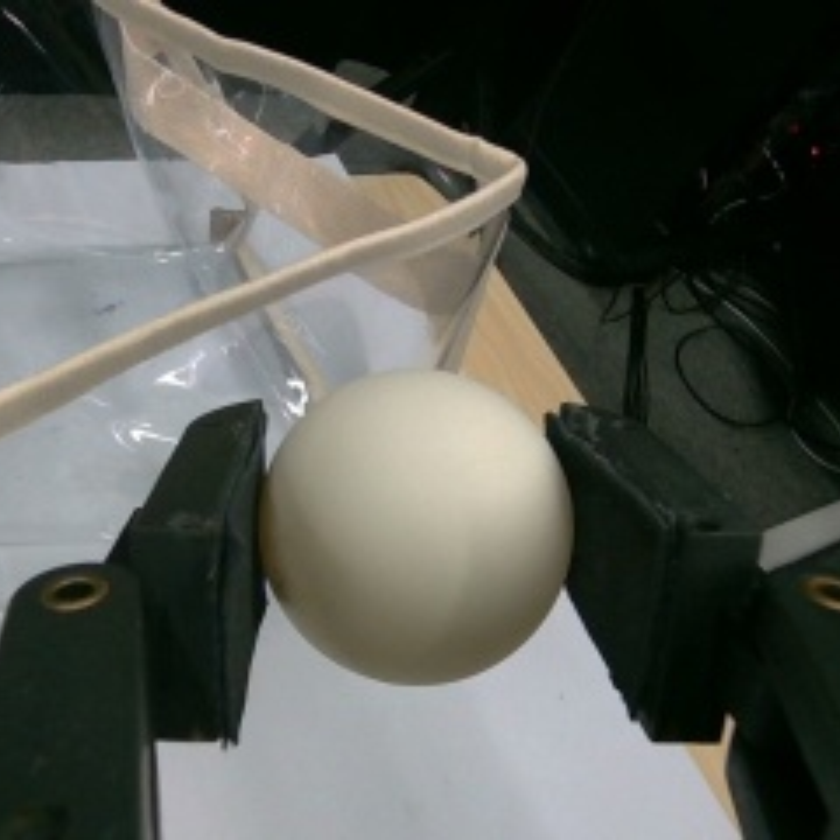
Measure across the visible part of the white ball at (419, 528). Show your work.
Actual size ≈ 3.6 cm
Edges: (264, 528), (572, 528)
Apparent size = 572 - 264 = 308 px
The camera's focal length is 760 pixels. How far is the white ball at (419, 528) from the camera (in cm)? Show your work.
Distance = focal length × actual size / apparent size = 760 × 3.6 / 308 = 8.9 cm
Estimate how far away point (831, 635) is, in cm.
6.1
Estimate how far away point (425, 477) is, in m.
0.08
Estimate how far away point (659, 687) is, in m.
0.07
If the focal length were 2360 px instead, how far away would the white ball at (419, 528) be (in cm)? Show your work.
Distance = focal length × actual size / apparent size = 2360 × 3.6 / 308 = 27.6 cm
